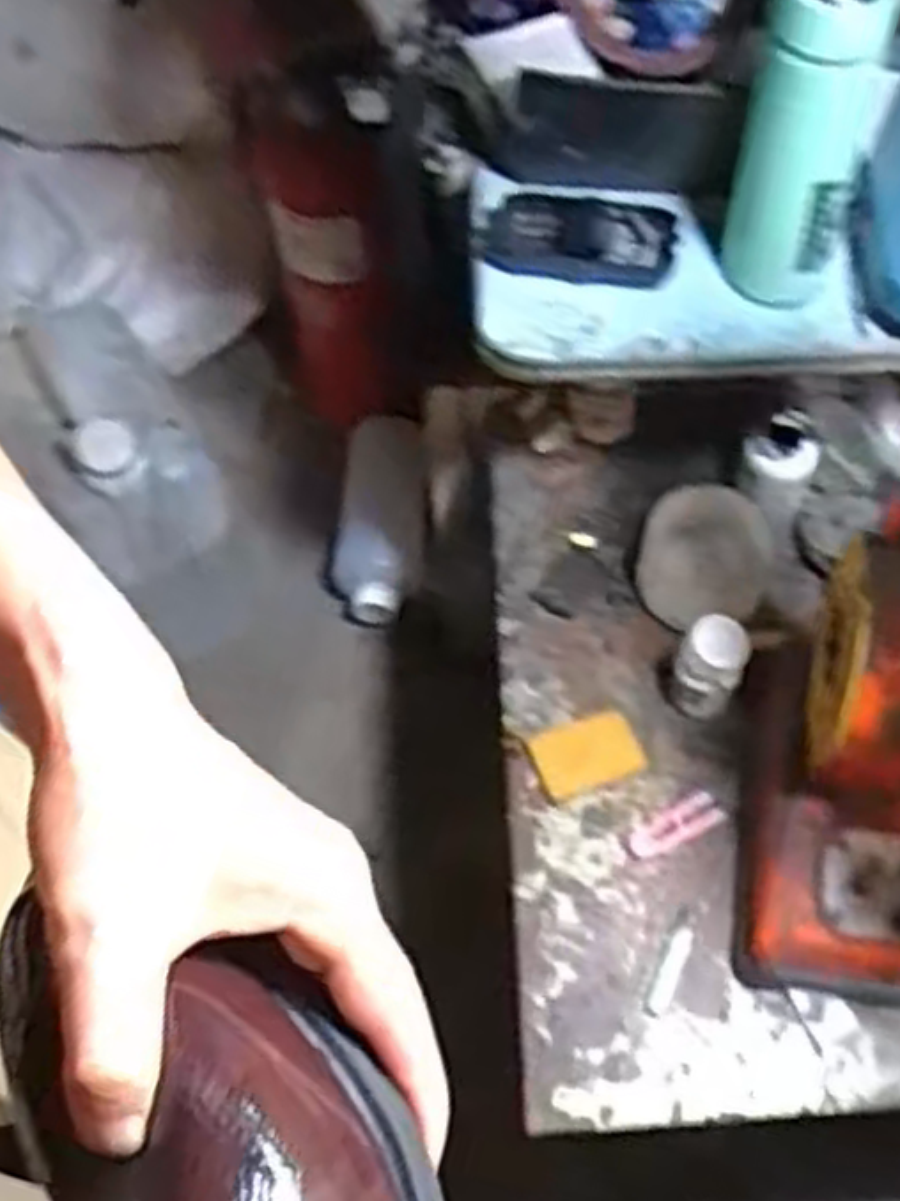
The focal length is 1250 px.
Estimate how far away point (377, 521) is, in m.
1.245
